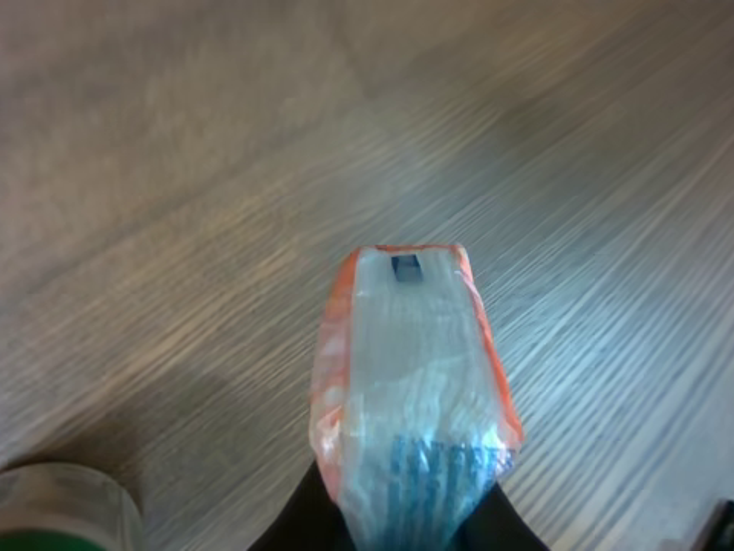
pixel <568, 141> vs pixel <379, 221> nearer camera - pixel <379, 221>
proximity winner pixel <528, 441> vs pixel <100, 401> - pixel <100, 401>
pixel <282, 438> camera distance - 22.4 cm
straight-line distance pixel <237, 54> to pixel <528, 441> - 25.1 cm
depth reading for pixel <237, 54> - 21.9 cm
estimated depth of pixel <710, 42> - 35.6 cm
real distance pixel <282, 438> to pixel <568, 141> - 23.4 cm
